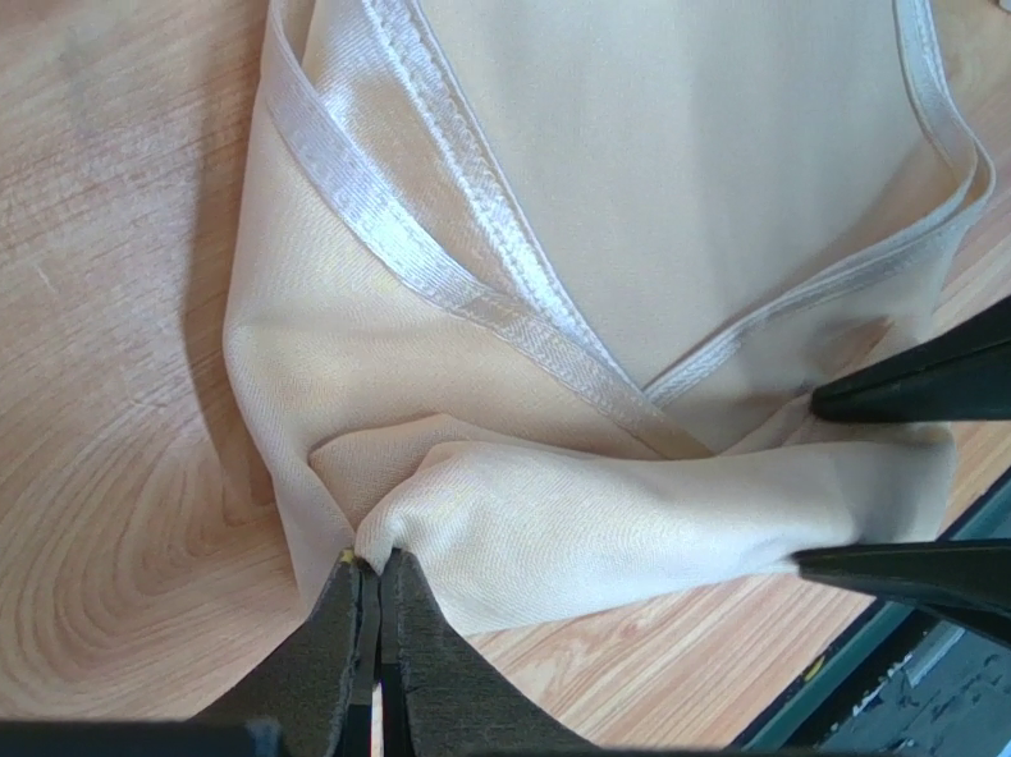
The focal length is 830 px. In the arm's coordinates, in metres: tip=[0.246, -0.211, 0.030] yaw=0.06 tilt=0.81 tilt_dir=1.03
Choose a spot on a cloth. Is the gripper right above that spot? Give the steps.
Cloth: at (608, 206)
Where the gripper would land: (319, 537)
Error right in the picture ≈ 0.073 m
Error up in the picture ≈ 0.069 m
Picture right, in the arm's axes = (cos(yaw), sin(yaw)) = (cos(0.06), sin(0.06)) = (0.998, 0.060)
Picture up, in the arm's axes = (-sin(yaw), cos(yaw)) = (-0.060, 0.998)
Move = error right * picture right + error up * picture up = 0.073 * (0.998, 0.060) + 0.069 * (-0.060, 0.998) = (0.069, 0.073) m
Target = tip + move = (0.246, -0.211) + (0.069, 0.073) = (0.315, -0.138) m
Distance to move = sqrt(0.069^2 + 0.073^2) = 0.100 m
Lined up (within 0.02 m)? 0.100 >= 0.02, so no
